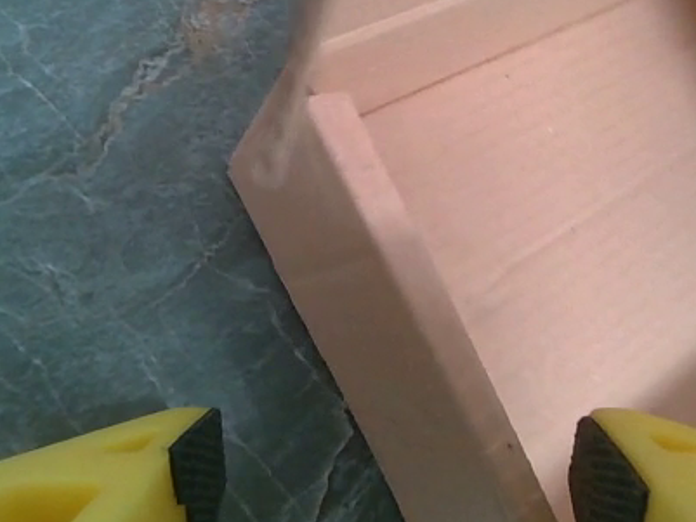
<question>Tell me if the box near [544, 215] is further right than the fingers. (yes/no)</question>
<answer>yes</answer>
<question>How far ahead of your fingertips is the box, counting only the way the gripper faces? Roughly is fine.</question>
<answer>about 55 mm</answer>
